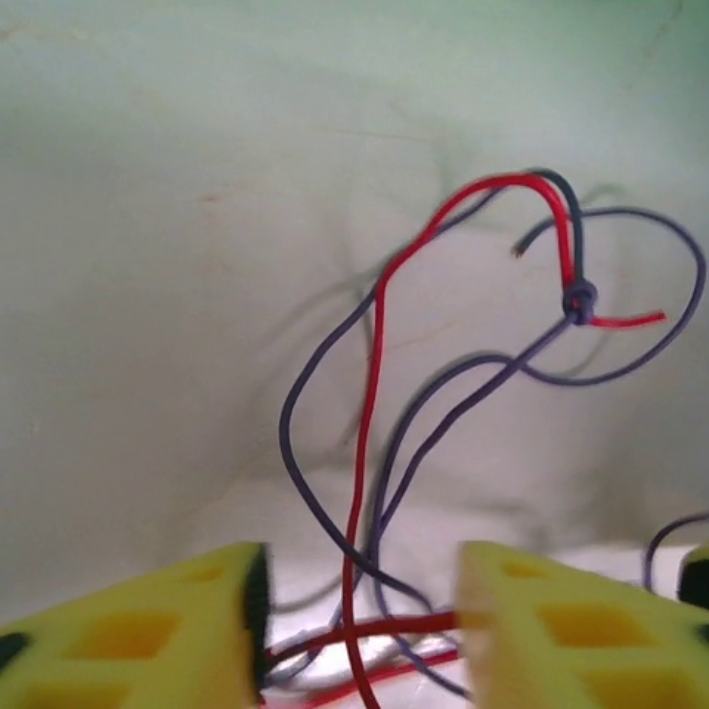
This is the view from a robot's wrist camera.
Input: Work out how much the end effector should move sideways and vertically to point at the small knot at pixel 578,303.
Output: Right 5.4cm, up 2.1cm
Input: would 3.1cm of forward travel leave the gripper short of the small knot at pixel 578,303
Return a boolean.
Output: True
